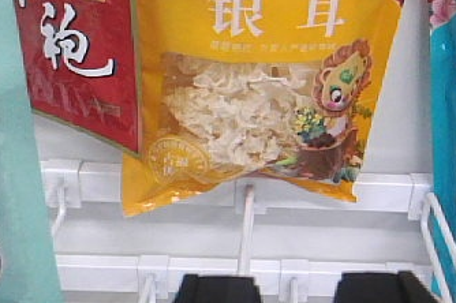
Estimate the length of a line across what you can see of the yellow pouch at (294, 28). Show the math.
Physical span: about 16.9 cm
Opposite edges: (139, 16), (392, 36)
Apparent span = sqrt((392 - 139)^2 + (36 - 16)^2) = 254 px
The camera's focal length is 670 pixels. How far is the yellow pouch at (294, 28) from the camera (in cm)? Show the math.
Distance from the camera = focal length * physical span / apparent span = 670 * 16.9 / 254 = 44.6 cm
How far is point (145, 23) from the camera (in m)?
0.413
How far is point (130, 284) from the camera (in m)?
0.584
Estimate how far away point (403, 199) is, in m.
0.543
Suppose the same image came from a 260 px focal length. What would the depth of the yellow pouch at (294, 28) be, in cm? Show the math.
Distance from the camera = focal length * physical span / apparent span = 260 * 16.9 / 254 = 17.3 cm
